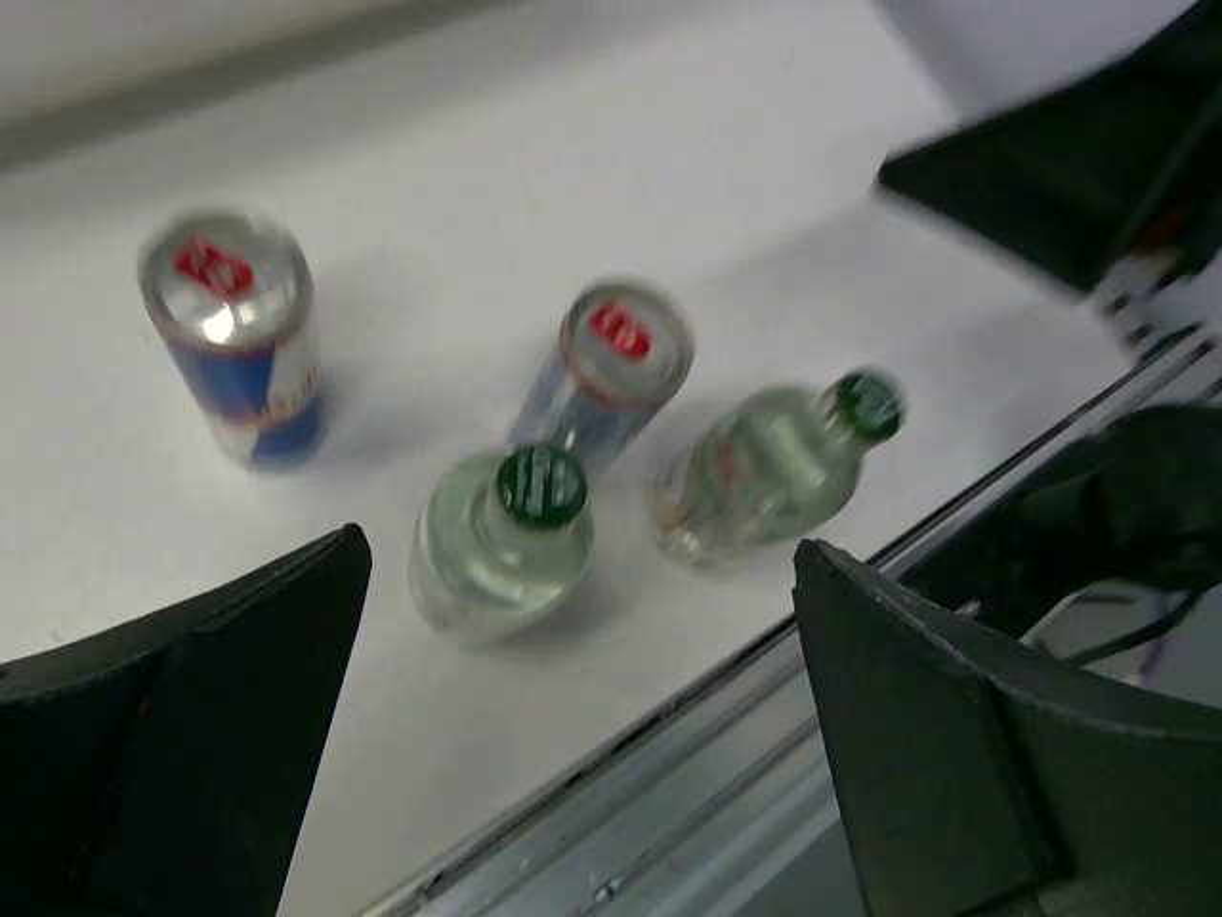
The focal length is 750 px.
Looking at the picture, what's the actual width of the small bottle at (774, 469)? My estimate is 58 millimeters.
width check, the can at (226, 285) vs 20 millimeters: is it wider Yes
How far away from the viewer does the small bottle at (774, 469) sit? Approximately 293 millimeters.
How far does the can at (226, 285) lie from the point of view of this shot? The can at (226, 285) sits about 245 millimeters away.
